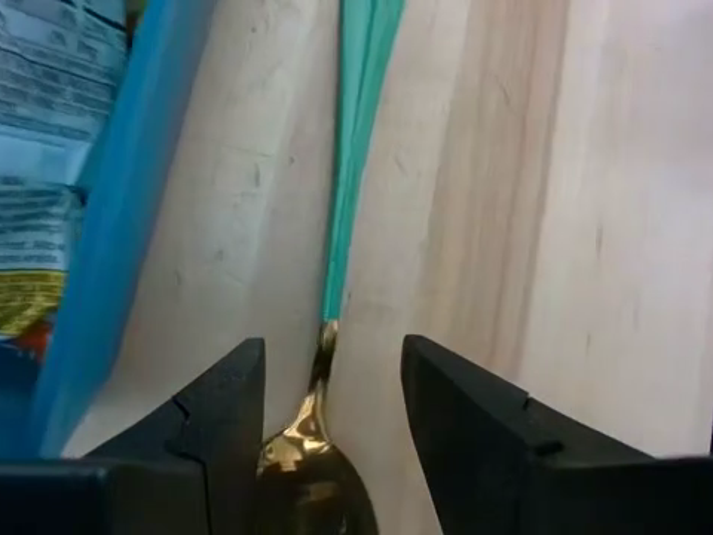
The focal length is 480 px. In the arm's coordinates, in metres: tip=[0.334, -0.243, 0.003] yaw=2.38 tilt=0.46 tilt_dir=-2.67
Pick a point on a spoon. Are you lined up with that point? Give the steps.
Spoon: pixel (311, 489)
Where the gripper would land: (320, 350)
Offset right in the picture ≈ -0.003 m
Offset up in the picture ≈ -0.033 m
Picture right, in the arm's axes = (cos(yaw), sin(yaw)) = (cos(2.38), sin(2.38)) = (-0.724, 0.690)
Picture up, in the arm's axes = (-sin(yaw), cos(yaw)) = (-0.690, -0.724)
Move = offset right × picture right + offset up × picture up = -0.003 × (-0.724, 0.690) + (-0.033) × (-0.690, -0.724) = (0.025, 0.022) m
New position = tip + move = (0.334, -0.243) + (0.025, 0.022) = (0.359, -0.221) m
Distance to move = √(0.025² + 0.022²) = 0.033 m
Lined up (within 0.02 m)? 0.033 ≥ 0.02, so no
